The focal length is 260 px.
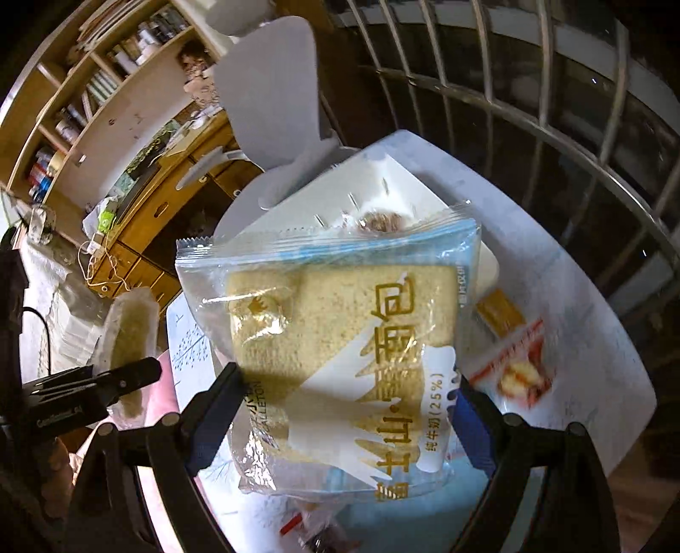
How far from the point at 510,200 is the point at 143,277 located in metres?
1.40

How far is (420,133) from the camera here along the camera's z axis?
614 mm

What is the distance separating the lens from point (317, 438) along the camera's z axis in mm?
97

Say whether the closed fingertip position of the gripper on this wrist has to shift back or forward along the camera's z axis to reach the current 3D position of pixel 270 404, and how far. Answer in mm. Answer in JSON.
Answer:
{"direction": "back", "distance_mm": 31}

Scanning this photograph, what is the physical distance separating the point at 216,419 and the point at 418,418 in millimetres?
74

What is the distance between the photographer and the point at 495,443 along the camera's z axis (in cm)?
5.8

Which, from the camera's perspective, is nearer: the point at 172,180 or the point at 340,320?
the point at 340,320

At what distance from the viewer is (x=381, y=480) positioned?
0.309ft

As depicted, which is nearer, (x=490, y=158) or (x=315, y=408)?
(x=315, y=408)

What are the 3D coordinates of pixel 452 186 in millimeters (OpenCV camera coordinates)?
(173, -163, 355)

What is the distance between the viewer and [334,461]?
97mm

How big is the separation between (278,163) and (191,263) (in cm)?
88.3

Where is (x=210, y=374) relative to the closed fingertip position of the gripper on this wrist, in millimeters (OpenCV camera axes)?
(-222, 102, 256)

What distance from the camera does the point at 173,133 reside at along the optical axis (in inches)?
38.14

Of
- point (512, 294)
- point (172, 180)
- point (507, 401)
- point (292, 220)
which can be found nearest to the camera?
point (507, 401)

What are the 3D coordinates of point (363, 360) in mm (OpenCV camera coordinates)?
(8, 24, 89)

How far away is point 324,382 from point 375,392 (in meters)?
0.02

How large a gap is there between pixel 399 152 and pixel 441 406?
45.8 cm

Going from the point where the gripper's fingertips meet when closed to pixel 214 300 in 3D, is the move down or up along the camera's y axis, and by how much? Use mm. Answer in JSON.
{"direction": "up", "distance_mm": 33}

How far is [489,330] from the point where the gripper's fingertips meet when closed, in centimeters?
19.6

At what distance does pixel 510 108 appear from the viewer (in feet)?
0.98

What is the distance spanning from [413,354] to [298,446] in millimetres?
65

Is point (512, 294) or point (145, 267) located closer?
point (512, 294)

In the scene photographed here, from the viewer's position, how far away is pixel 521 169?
388 millimetres

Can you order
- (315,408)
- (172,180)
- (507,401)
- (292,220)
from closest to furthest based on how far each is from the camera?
(315,408), (507,401), (292,220), (172,180)

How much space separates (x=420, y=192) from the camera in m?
0.28

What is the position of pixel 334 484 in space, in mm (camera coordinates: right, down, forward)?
(-3, 90, 98)
